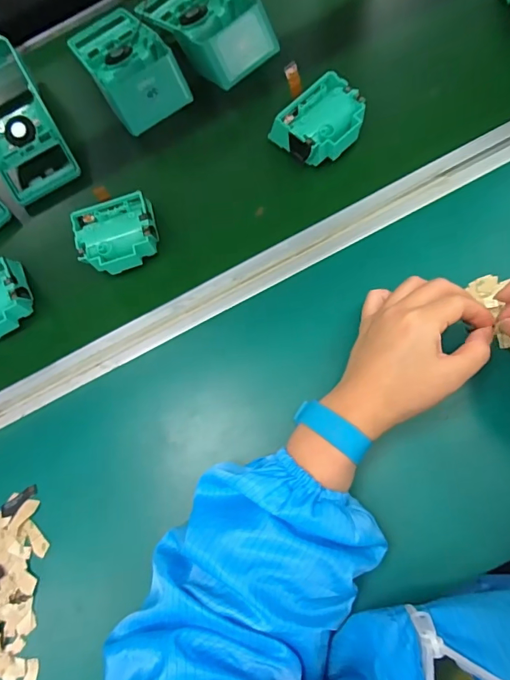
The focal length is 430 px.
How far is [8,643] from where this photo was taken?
35.0 centimetres

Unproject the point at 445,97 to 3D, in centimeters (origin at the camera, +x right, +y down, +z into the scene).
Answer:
(19.8, -25.0, 47.6)

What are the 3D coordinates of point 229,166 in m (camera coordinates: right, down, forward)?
(-0.027, -0.177, 0.466)

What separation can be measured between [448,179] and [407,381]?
230 millimetres

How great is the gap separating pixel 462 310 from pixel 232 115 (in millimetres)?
327

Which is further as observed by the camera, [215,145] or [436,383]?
[215,145]

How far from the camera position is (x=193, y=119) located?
49.6cm

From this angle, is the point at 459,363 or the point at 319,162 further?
the point at 319,162

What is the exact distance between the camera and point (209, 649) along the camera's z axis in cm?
25.5

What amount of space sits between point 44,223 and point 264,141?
25.6 centimetres

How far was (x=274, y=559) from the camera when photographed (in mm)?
274

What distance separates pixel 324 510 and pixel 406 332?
137mm

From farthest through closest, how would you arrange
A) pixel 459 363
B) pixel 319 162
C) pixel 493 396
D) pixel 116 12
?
1. pixel 116 12
2. pixel 319 162
3. pixel 493 396
4. pixel 459 363

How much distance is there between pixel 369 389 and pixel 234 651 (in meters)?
0.195

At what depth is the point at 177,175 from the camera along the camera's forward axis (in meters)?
0.471

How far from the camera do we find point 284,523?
0.281 metres

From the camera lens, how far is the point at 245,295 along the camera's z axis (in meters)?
0.422

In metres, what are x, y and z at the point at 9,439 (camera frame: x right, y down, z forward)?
(-0.233, 0.095, 0.405)

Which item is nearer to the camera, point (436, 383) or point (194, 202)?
point (436, 383)

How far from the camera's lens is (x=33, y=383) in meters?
0.423

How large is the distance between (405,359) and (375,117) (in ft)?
0.971

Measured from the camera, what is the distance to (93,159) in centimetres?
50.3

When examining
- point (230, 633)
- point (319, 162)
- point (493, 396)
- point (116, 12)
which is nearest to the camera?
point (230, 633)
